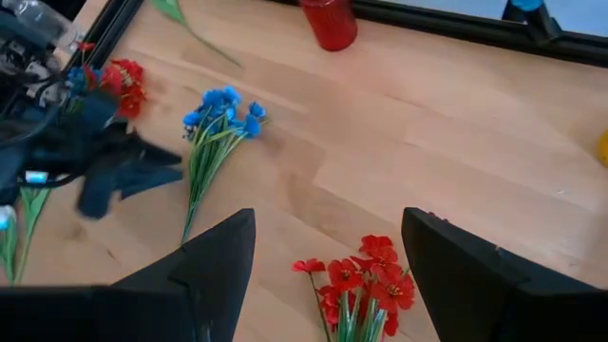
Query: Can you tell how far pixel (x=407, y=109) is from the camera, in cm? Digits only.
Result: 37.9
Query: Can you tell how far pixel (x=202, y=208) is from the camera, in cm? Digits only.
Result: 45.4
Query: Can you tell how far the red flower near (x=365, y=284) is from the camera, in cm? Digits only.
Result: 32.5
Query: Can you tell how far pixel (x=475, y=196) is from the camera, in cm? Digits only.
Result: 32.4
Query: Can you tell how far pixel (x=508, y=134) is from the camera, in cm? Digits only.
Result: 32.9
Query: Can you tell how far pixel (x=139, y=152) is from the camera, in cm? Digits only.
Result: 35.6
